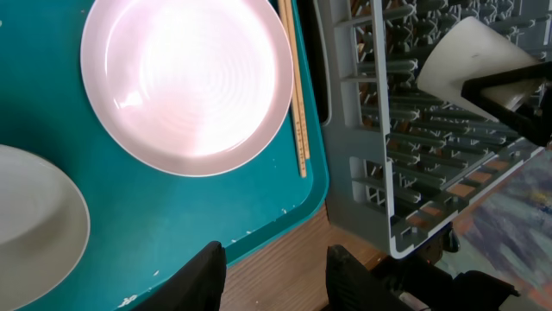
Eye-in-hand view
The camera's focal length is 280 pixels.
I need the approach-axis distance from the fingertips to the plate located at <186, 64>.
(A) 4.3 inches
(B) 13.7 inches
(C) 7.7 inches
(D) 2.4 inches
(C)
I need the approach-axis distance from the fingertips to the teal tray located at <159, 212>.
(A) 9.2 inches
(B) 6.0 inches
(B)
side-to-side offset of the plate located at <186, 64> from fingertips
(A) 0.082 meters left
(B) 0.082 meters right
(A)
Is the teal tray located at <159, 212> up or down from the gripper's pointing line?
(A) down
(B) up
(A)
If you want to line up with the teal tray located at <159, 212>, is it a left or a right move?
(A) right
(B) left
(B)
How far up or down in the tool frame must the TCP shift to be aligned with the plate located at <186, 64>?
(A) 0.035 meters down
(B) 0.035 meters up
(B)
